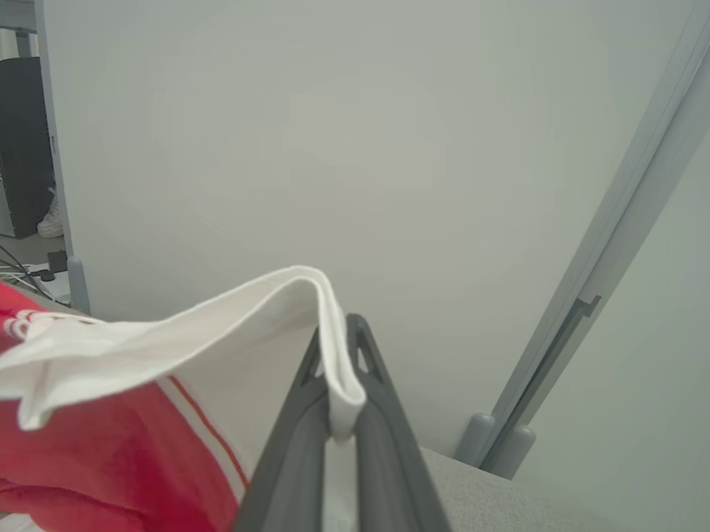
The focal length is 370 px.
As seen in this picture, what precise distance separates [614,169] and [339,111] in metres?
0.36

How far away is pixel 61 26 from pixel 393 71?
572 mm

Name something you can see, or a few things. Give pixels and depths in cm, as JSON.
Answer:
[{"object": "computer tower", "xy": [4, 148], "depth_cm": 94.6}]

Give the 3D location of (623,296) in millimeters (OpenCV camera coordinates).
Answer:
(370, 42, 518)

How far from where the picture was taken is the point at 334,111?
51.9 cm

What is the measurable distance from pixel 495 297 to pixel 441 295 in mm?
79

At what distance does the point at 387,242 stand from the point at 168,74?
436 mm

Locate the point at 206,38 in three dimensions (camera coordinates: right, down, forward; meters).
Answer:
(-0.218, -0.337, 0.521)

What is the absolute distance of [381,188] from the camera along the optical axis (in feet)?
1.78

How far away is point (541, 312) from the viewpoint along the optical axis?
555mm

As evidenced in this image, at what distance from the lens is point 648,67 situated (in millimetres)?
421

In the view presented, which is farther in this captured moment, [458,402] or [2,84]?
[2,84]

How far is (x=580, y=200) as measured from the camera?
49.0 cm

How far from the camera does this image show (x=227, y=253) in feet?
2.15

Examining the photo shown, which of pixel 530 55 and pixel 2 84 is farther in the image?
pixel 2 84

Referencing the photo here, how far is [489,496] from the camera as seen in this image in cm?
36.1

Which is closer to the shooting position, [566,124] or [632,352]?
[566,124]

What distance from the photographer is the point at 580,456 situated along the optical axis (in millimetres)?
618
